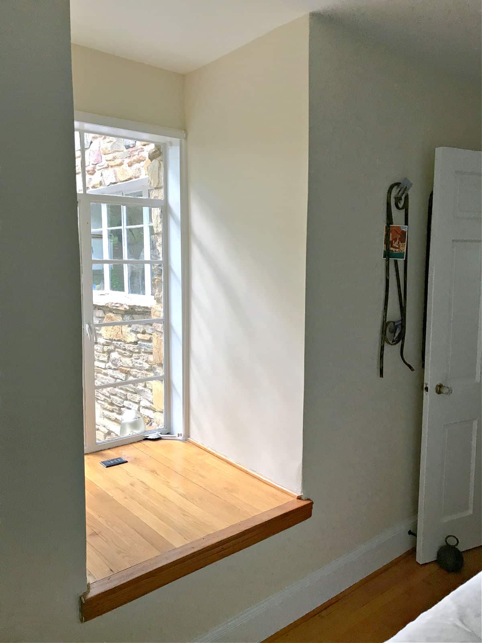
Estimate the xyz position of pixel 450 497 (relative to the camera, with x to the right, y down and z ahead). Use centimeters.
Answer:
(114, 96, 284)

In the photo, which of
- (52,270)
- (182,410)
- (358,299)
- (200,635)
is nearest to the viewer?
(52,270)

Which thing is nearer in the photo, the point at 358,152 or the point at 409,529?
the point at 358,152

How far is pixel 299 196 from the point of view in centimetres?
224

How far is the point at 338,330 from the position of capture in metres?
2.41

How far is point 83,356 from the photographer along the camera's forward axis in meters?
2.77

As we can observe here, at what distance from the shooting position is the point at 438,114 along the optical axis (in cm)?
270

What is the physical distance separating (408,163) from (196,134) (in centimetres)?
111

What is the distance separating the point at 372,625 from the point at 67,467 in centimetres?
159

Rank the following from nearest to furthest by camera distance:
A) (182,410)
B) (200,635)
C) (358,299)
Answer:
(200,635), (358,299), (182,410)

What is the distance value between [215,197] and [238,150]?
0.91ft

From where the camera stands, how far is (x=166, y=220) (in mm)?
3002

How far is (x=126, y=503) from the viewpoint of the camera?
2307 mm

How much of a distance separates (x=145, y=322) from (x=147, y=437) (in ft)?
2.22

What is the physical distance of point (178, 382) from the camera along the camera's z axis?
303 centimetres

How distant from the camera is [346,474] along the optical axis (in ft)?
8.31

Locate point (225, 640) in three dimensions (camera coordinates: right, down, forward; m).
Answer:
(-0.06, 1.29, 2.11)

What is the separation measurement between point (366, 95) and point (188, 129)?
98cm

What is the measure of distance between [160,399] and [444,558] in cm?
177

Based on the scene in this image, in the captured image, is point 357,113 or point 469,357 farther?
point 469,357

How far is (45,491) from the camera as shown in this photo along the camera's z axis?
159cm

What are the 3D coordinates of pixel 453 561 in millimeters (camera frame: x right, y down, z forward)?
(1088, 1225, 2670)
